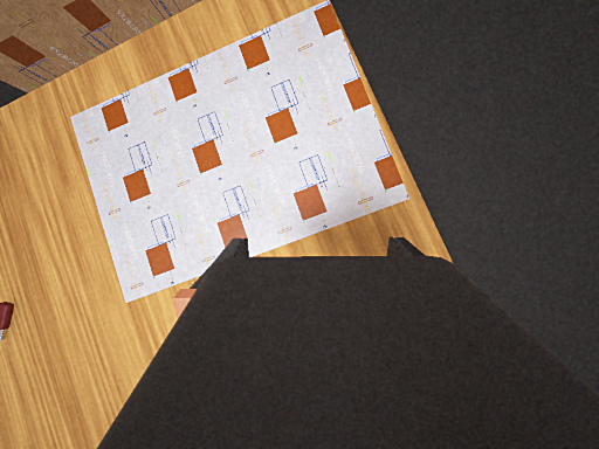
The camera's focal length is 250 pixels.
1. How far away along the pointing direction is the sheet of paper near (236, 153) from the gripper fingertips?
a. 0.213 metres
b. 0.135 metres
b.
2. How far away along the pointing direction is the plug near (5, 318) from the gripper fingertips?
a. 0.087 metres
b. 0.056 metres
a.
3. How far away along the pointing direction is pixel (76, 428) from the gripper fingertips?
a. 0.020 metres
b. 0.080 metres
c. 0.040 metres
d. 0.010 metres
c.
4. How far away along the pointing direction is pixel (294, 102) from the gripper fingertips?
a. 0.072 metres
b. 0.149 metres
b.
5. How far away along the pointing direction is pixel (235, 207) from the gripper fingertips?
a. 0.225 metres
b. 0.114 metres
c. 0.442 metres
b.
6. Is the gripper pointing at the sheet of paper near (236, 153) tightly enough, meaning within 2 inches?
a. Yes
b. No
b.
